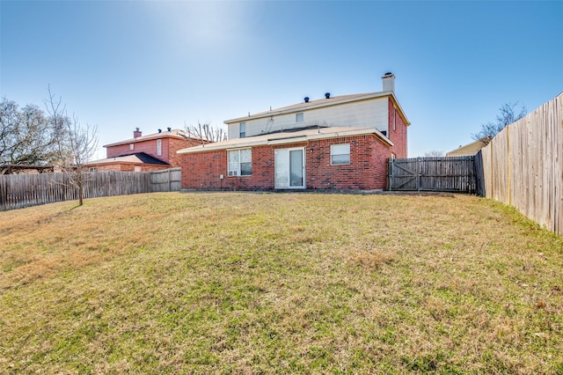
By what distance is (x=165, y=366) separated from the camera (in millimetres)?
2242

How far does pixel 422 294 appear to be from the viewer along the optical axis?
2.84 meters

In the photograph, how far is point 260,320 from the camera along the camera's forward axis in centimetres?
267

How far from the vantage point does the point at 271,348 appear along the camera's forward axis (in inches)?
90.3

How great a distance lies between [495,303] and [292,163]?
10761 millimetres

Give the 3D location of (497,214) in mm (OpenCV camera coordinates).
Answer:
(4925, 612, 5938)

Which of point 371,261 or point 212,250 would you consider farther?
point 212,250

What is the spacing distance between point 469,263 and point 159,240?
5354 mm

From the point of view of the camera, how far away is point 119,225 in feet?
22.8

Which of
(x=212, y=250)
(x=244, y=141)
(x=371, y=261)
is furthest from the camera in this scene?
(x=244, y=141)

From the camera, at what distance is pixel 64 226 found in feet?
24.4

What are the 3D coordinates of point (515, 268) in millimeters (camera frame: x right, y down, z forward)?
(2905, 1012, 3238)

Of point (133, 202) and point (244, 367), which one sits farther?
point (133, 202)

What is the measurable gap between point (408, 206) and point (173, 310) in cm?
645

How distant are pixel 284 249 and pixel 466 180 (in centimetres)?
1219

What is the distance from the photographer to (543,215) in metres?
4.44

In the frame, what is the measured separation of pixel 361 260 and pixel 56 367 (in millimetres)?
3541

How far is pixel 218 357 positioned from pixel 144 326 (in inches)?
42.3

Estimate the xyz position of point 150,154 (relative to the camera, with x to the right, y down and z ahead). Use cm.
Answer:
(-1422, -359, 2834)

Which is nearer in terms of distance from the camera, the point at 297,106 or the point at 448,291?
the point at 448,291

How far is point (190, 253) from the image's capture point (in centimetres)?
449

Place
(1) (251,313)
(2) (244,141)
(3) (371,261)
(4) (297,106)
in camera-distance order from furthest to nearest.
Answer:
(4) (297,106) → (2) (244,141) → (3) (371,261) → (1) (251,313)

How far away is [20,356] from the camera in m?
2.61
